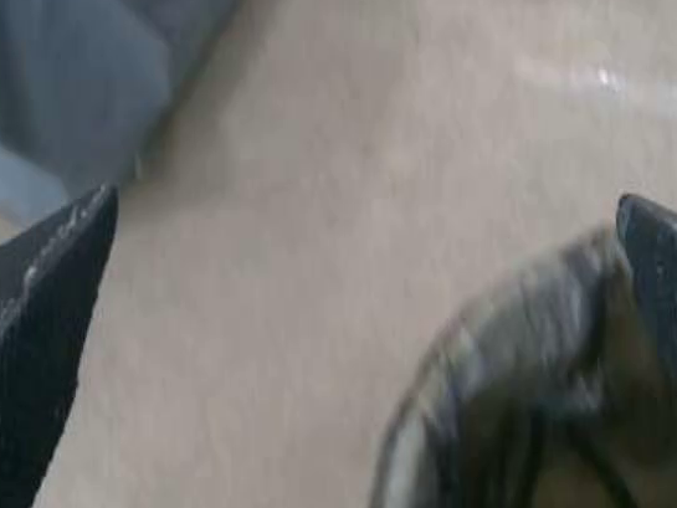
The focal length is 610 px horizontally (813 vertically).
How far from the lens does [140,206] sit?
67.4 cm

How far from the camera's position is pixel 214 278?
2.028 feet

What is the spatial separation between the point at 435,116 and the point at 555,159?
0.14m

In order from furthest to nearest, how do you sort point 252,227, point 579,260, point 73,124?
point 252,227 → point 73,124 → point 579,260

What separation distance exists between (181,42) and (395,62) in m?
0.28

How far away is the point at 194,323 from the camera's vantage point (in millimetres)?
592

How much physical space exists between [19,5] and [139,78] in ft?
0.36

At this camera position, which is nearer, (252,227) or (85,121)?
(85,121)

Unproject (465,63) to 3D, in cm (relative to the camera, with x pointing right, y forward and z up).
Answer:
(15.9, 77.7, 18.1)

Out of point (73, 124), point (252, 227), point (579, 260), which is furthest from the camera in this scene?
point (252, 227)

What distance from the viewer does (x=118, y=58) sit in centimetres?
51.1

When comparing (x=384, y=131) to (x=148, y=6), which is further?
(x=384, y=131)

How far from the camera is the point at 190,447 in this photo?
0.53 m

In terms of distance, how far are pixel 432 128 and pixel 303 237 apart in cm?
19.3

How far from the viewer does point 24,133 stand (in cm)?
49.8

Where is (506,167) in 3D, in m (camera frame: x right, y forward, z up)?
(0.183, 0.681, 0.072)

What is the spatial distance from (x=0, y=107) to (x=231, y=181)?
0.26 metres

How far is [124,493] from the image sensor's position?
0.51 m

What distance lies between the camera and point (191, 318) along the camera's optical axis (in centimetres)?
59.3

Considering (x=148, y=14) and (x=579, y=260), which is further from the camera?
(x=148, y=14)

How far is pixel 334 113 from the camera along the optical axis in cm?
74.1

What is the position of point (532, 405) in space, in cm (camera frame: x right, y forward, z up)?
(8.6, 28.2, -5.1)

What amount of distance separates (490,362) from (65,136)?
419 millimetres
